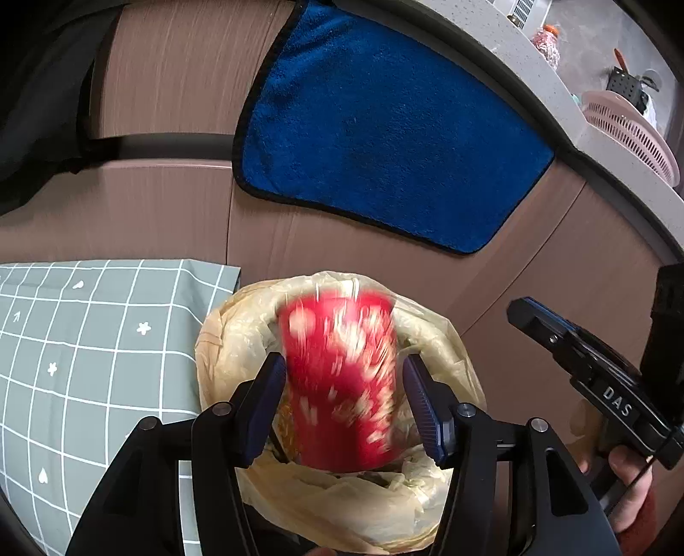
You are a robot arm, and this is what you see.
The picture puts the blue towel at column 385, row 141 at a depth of 211 mm.
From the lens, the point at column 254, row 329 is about 188 mm away.
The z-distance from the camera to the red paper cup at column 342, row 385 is 99 mm.
